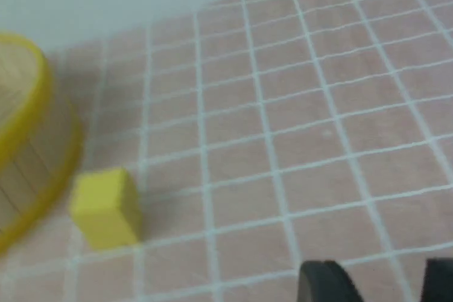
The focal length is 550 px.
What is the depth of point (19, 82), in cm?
46.1
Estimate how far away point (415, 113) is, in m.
0.361
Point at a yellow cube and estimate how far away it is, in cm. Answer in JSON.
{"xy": [104, 208], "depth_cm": 32.4}
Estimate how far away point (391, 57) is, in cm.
41.3
